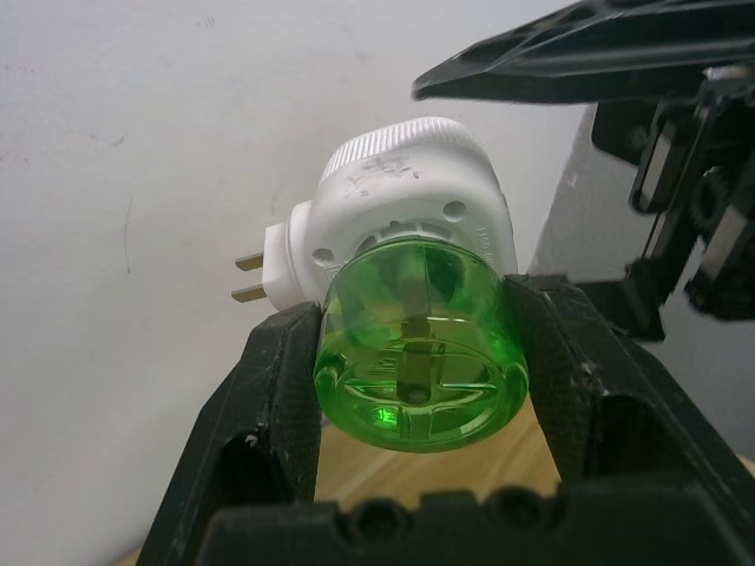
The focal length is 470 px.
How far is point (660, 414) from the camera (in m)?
0.060
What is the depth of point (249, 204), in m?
0.212
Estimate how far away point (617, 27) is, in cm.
9.3
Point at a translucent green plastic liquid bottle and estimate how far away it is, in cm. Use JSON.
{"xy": [420, 368], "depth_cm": 8.6}
